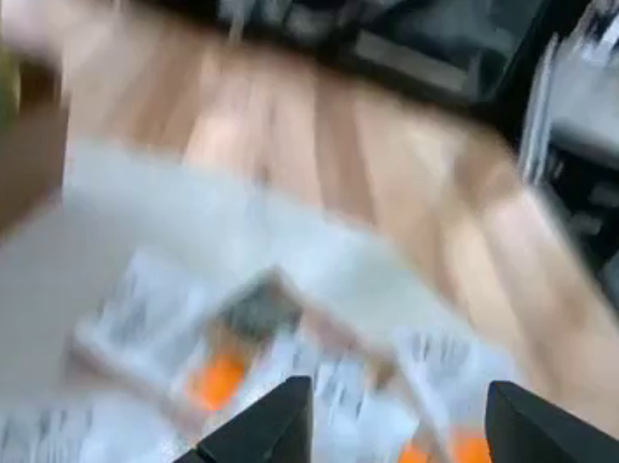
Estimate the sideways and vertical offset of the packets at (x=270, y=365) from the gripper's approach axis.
5 centimetres left and 5 centimetres down.
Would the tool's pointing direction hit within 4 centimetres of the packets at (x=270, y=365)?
Nope.
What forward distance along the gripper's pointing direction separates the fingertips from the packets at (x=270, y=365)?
12 centimetres.
